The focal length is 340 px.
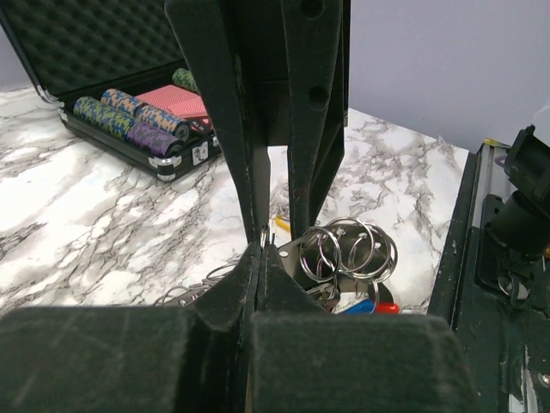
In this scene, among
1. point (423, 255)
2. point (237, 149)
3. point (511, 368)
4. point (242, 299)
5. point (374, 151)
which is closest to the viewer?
point (242, 299)

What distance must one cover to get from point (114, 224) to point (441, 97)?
0.616 m

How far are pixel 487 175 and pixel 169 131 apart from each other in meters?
0.509

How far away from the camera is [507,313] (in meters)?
0.343

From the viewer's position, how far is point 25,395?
29 mm

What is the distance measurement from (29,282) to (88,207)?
0.104m

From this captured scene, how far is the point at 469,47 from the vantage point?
58.3 centimetres

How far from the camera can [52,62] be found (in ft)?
1.533

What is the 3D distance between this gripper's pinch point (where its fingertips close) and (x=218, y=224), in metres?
0.241

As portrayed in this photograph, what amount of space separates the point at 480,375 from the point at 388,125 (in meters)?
0.481

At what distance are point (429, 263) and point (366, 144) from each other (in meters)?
0.267

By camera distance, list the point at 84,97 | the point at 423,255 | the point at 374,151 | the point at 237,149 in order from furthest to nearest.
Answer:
the point at 374,151, the point at 84,97, the point at 423,255, the point at 237,149

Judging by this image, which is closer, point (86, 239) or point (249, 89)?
point (249, 89)

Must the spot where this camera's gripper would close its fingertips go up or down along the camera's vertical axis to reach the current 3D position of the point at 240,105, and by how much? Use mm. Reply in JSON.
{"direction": "up", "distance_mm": 63}

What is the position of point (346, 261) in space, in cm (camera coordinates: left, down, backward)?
(-3.0, 2.2, -14.6)

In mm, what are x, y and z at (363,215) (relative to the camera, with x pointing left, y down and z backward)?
(-111, 6, -433)

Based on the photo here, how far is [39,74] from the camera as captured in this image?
0.453 meters

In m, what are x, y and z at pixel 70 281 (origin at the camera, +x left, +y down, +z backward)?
(0.187, 0.064, -0.301)

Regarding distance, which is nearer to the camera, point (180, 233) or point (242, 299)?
point (242, 299)

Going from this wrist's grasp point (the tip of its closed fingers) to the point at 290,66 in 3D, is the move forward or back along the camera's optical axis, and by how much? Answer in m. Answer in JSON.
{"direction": "back", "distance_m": 0.021}

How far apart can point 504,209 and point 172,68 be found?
58.0 cm

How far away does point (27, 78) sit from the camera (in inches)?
22.88

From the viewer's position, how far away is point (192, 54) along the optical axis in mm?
132

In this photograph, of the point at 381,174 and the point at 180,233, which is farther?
the point at 381,174

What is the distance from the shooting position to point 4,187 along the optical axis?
380 mm

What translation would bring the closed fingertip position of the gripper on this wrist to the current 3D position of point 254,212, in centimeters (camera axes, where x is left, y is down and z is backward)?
(0.4, -1.8, -1.1)

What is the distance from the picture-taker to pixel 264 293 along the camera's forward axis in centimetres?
9.0
